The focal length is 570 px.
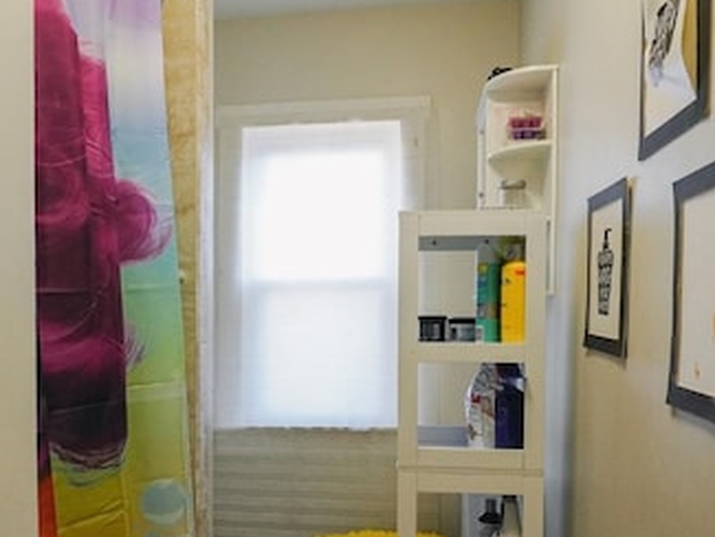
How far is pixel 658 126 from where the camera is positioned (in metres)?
0.95

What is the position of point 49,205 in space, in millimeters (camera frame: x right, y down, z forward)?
(-513, -99, 930)

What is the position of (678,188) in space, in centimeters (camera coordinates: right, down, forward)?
(46, -11, 87)

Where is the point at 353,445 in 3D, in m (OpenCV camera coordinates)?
(-0.02, 0.75, 2.30)

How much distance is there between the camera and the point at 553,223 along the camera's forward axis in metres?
1.71

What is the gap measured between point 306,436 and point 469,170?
130 centimetres

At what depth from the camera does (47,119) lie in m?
0.93

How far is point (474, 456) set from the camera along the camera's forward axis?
1.22 m

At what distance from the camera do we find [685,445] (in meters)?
0.81

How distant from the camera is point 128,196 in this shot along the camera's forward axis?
45.2 inches

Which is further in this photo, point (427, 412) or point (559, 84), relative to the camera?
point (427, 412)

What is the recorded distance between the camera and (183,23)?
147 cm

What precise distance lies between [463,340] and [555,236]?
1.82 ft

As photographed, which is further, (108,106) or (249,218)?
(249,218)

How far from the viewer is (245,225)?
2.43 m

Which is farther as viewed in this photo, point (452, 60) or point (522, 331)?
point (452, 60)

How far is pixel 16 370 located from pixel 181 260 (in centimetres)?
80

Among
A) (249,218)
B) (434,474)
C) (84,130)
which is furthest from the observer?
(249,218)

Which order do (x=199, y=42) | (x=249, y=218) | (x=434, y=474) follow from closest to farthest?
(x=434, y=474) → (x=199, y=42) → (x=249, y=218)

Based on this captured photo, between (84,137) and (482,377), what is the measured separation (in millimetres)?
1013

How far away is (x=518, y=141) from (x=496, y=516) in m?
1.10

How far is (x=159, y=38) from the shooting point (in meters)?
1.27

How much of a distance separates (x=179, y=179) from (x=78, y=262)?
0.51 metres
